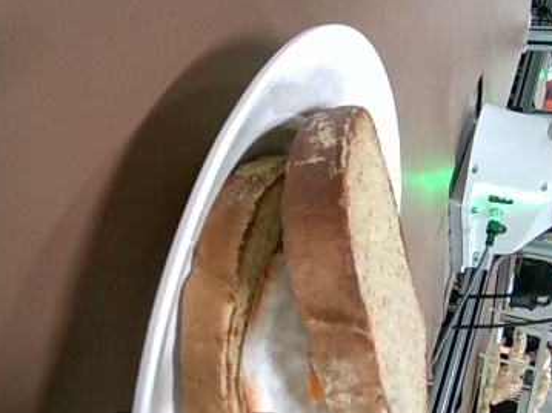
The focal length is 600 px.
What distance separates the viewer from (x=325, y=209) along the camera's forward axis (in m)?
0.165

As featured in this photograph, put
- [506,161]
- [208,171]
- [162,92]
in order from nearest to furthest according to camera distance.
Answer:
[208,171], [162,92], [506,161]

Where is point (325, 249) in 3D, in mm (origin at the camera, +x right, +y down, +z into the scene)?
(13, 12, 163)

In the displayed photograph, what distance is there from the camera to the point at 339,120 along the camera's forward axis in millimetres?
194

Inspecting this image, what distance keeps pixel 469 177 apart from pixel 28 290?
65.3 centimetres

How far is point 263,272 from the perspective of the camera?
0.198 m

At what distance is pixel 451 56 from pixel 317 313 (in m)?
0.473

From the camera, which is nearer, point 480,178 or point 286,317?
point 286,317

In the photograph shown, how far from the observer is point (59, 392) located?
149 millimetres

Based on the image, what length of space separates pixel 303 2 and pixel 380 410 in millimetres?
166

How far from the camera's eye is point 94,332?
159mm

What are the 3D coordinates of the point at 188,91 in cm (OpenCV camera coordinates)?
(-2.7, -3.6, 18.4)

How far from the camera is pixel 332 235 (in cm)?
16.3

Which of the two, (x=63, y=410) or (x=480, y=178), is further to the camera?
(x=480, y=178)

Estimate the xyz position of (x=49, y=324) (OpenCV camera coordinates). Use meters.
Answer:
(-0.056, 0.029, 0.142)

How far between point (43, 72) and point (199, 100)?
66 mm

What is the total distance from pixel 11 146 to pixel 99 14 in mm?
41

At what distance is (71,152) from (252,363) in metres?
0.089

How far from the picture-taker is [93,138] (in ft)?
0.484

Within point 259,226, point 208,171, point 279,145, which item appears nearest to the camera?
point 208,171

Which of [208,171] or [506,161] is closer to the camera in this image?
[208,171]

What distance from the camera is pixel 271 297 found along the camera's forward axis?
0.195 m

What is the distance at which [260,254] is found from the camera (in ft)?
0.643
